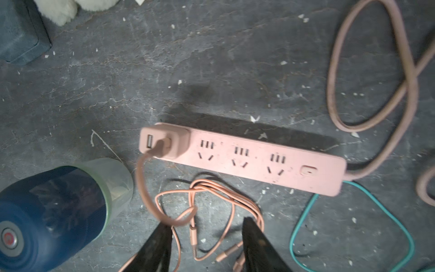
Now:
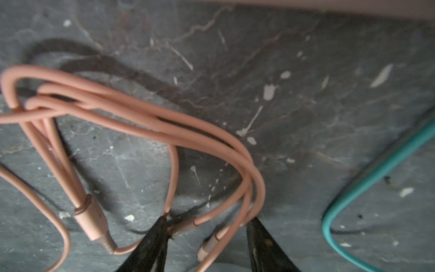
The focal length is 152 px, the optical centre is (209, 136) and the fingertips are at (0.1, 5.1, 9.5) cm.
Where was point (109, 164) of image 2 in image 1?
[206, 210]
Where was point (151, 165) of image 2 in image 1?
[222, 212]
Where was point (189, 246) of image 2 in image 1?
[228, 265]
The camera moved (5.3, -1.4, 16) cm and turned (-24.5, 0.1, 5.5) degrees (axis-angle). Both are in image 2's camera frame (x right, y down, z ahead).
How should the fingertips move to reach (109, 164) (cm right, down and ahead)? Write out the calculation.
Same point in image 1: (206, 210)
Lens distortion: small
Corrected for the turn = (206, 210) rotated by (24.5, -0.1, -5.5) degrees = (209, 140)
Disparity in x = 209 - 109 = 100 px
Pixels from centre = 209 - 209 = 0 px
Depth = (focal length * move right - pixels from centre * move ahead) / disparity = (152 * 5.3 - 0 * 16) / 100 = (805.6 - 0) / 100 = 805.6 / 100 = 8.1 cm
Right of the camera = (x - centre x) * depth / focal length = (109 - 209) * 8.1 / 152 = -5.3 cm
Down from the camera = (y - centre y) * depth / focal length = (164 - 136) * 8.1 / 152 = 1.5 cm
Offset = (right, down, depth) - fingertips = (-5.3, 1.5, 8.1) - (0.1, 5.1, 9.5) = (-5.4, -3.6, -1.4) cm
Is that point where the fingertips would close? no
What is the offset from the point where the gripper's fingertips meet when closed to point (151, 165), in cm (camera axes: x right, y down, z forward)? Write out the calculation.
Same point in image 1: (222, 212)
Lens distortion: small
Corrected for the turn = (222, 212) rotated by (24.5, -0.1, -5.5) degrees = (224, 140)
Disparity in x = 224 - 151 = 73 px
Pixels from centre = 224 - 209 = 15 px
Depth = (focal length * move right - pixels from centre * move ahead) / disparity = (152 * 5.3 - 15 * 16) / 73 = (805.6 - 240) / 73 = 565.6 / 73 = 7.7 cm
Right of the camera = (x - centre x) * depth / focal length = (151 - 209) * 7.7 / 152 = -2.9 cm
Down from the camera = (y - centre y) * depth / focal length = (165 - 136) * 7.7 / 152 = 1.5 cm
Offset = (right, down, depth) - fingertips = (-2.9, 1.5, 7.7) - (0.1, 5.1, 9.5) = (-3.0, -3.6, -1.8) cm
Is that point where the fingertips would close? no
